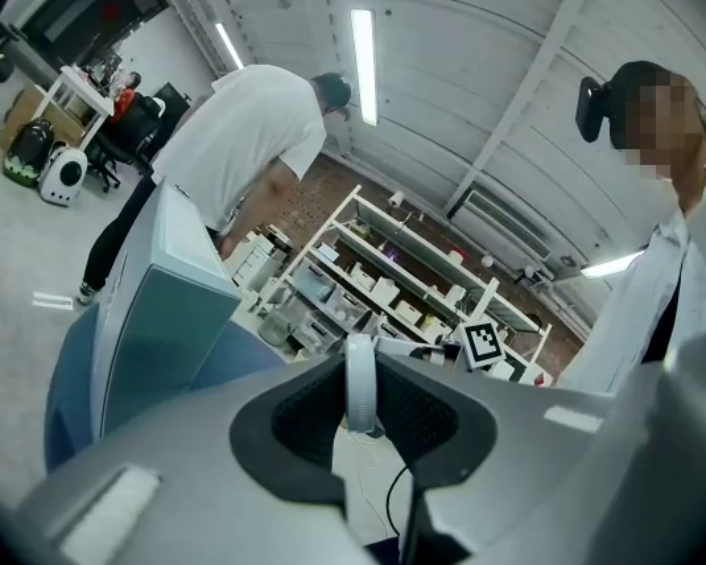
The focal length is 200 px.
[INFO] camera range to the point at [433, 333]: 1.89 m.
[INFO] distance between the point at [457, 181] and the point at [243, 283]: 3.03 m.
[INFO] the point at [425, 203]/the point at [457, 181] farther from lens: The point at [425, 203].
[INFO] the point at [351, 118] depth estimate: 2.31 m.
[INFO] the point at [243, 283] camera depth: 2.29 m.
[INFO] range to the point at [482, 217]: 2.12 m.
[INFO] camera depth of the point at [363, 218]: 2.59 m.
